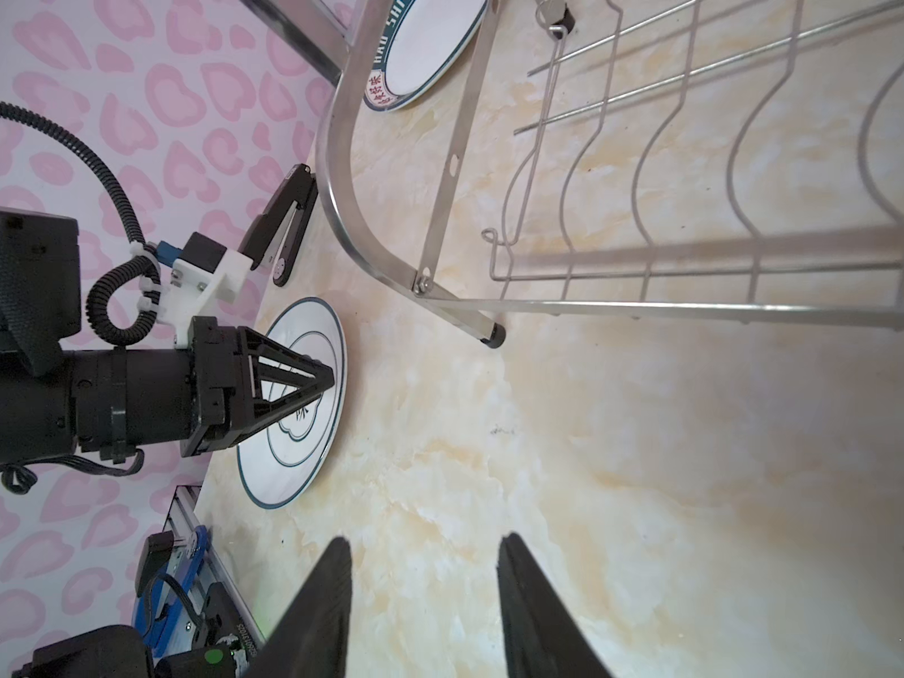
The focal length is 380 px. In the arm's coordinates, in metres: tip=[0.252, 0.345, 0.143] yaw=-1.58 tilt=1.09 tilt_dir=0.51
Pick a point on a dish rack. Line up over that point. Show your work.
Dish rack: at (836, 34)
Going straight down, the gripper lands at: (607, 536)
Error right in the image ≈ 0.141 m
Error up in the image ≈ 0.199 m
Image right, in the arm's axes = (cos(yaw), sin(yaw)) = (cos(-1.58), sin(-1.58)) = (-0.009, -1.000)
Image up, in the arm's axes = (-sin(yaw), cos(yaw)) = (1.000, -0.009)
Move = error right × image right + error up × image up = 0.141 × (-0.009, -1.000) + 0.199 × (1.000, -0.009) = (0.198, -0.143) m
Goal = tip + move = (0.252, 0.345) + (0.198, -0.143) = (0.450, 0.202) m
Length of the move = √(0.198² + (-0.143)²) = 0.244 m
Lined up already (within 0.02 m)? 0.244 ≥ 0.02, so no
